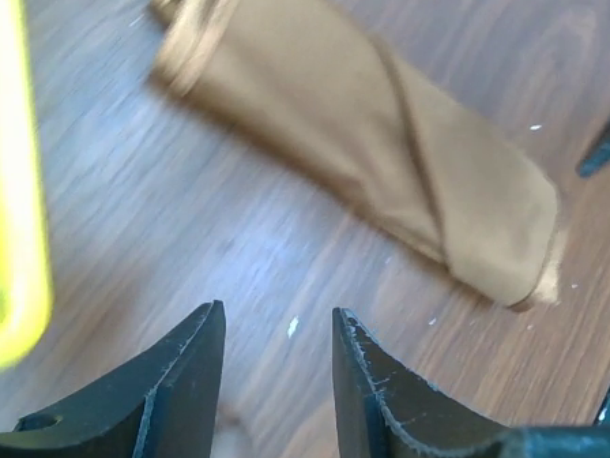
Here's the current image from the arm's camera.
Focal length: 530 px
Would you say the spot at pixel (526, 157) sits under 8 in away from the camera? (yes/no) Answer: No
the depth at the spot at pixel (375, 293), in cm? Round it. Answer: 30 cm
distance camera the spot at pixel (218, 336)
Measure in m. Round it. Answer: 0.13 m
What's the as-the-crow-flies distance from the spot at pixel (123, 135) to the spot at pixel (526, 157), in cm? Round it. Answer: 23 cm
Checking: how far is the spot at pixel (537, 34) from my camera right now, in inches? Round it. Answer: 14 in
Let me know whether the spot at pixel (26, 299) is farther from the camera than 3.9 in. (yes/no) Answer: Yes
